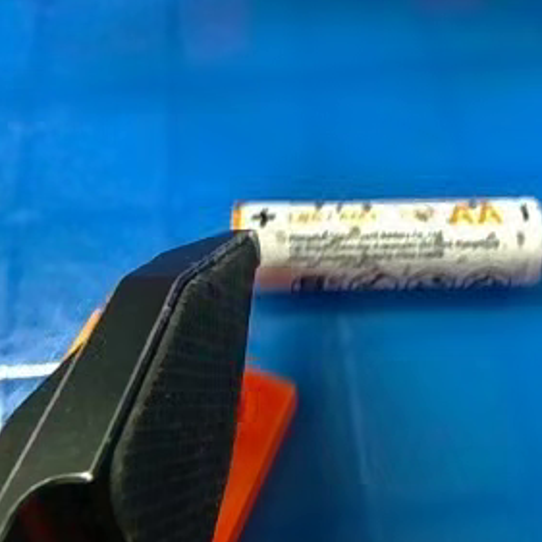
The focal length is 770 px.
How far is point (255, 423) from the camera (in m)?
0.11
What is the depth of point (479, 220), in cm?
11.8
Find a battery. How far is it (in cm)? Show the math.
Location: (321, 243)
Edge pixels: (390, 201), (391, 288)
Size in the image = sqrt((391 - 390)**2 + (288 - 201)**2) = 87 px
Physical size ~ 1.3 cm
Distance from the camera = focal length * physical size / size in the image = 770 * 1.3 / 87 = 11.5 cm
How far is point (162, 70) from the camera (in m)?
0.15
